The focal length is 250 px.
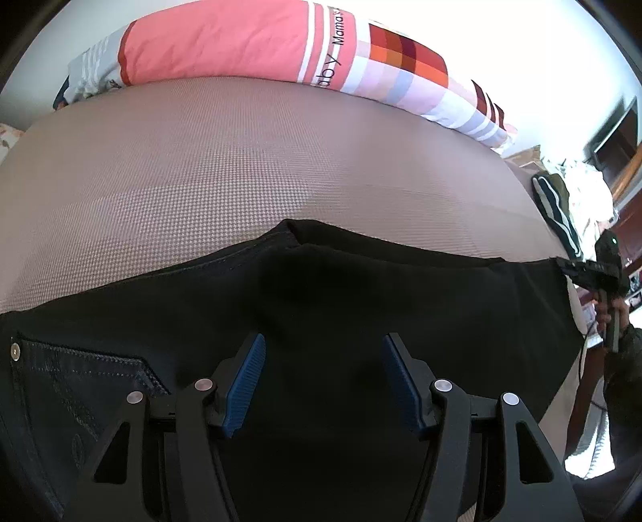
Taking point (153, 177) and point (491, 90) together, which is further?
point (491, 90)

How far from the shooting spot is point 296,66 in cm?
27.7

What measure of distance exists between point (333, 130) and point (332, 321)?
0.24 m

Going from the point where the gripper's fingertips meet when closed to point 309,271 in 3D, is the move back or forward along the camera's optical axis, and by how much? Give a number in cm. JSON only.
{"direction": "forward", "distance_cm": 2.1}

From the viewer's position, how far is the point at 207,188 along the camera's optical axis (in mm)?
179

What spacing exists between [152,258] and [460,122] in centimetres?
60.1

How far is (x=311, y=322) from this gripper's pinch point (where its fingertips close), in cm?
1.4

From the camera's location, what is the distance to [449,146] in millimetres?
385

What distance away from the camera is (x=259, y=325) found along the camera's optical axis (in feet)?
0.44

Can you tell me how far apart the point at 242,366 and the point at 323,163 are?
210mm

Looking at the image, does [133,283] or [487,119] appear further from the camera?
[487,119]

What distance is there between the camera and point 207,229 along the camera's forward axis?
164 millimetres

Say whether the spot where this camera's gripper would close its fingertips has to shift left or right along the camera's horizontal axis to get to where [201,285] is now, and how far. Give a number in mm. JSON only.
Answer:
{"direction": "left", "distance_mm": 68}

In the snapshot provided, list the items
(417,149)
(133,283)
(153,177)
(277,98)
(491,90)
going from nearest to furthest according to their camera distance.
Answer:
(133,283)
(153,177)
(277,98)
(417,149)
(491,90)

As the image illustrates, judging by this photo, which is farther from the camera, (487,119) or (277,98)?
(487,119)

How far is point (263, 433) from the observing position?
0.11m

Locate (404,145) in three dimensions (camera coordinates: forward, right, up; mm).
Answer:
(312, 120, 182)

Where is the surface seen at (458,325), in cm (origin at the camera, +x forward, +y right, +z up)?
(17.4, 10.9, -4.4)

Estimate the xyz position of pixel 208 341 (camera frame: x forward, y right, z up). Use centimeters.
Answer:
(11.8, -6.1, -3.8)

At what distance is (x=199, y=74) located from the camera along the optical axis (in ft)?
0.84

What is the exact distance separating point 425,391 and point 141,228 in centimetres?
19.9

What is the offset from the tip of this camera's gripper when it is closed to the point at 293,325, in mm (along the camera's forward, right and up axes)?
(9, -16, 3)

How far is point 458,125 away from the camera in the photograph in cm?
42.7

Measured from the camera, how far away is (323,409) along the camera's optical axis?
121mm

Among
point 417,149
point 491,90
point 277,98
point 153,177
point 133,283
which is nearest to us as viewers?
point 133,283

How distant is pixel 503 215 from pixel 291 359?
41.9cm

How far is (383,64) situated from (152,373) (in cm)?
46.5
